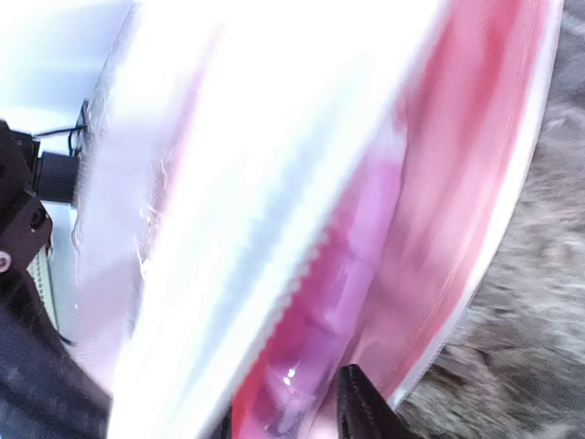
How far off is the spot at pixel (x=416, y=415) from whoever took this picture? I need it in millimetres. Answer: 85 millimetres.
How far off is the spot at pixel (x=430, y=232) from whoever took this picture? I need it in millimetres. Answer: 89 millimetres.
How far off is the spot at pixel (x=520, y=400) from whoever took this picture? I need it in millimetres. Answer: 64 millimetres.
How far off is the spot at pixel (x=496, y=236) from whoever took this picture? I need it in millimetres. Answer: 76 millimetres.
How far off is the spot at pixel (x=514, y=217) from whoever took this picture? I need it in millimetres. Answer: 73 millimetres.
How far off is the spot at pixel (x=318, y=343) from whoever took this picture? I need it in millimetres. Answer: 100 millimetres.
